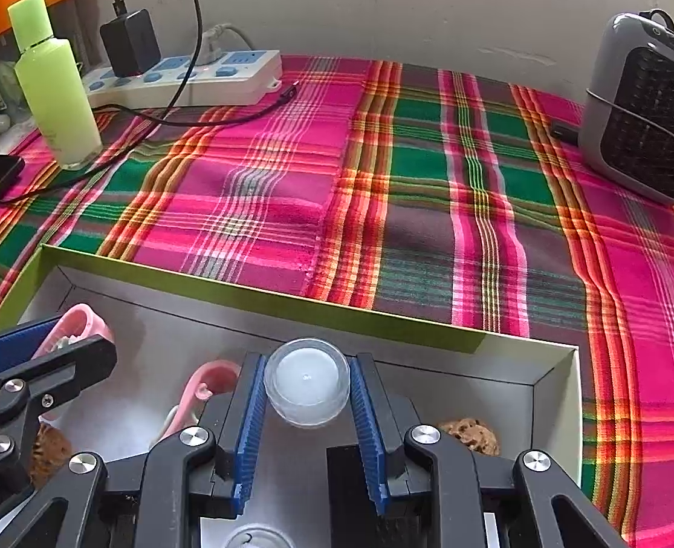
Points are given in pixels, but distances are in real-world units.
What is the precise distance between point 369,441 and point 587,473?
11.1 cm

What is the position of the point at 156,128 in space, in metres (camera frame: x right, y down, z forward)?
(-0.148, -0.122, 0.266)

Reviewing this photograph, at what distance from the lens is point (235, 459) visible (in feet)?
0.24

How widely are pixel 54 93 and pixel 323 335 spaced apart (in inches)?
10.26

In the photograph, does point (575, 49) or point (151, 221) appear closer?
point (151, 221)

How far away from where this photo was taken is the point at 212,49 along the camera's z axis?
29.4 cm

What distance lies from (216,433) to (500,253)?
158 millimetres

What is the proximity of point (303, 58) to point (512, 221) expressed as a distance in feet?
0.93

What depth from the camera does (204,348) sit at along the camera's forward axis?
0.15 meters

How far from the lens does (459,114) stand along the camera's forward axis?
273 mm

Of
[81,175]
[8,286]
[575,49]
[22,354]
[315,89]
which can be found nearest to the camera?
[22,354]

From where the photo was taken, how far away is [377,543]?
8.8cm

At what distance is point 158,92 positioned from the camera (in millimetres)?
279

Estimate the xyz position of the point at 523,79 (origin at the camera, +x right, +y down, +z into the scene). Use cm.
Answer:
(24.2, -24.3, 38.3)

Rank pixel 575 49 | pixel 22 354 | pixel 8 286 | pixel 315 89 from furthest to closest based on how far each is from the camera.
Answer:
pixel 575 49 → pixel 315 89 → pixel 8 286 → pixel 22 354

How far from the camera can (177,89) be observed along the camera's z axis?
27.5cm

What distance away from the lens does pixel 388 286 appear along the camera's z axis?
0.562ft

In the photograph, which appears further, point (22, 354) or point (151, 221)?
point (151, 221)

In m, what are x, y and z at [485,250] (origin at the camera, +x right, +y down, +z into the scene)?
(0.077, -0.012, 0.181)

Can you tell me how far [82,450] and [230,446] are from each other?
0.10 m

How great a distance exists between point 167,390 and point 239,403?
0.07 metres

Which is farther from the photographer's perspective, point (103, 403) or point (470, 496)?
point (103, 403)

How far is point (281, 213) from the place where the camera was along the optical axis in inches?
7.78
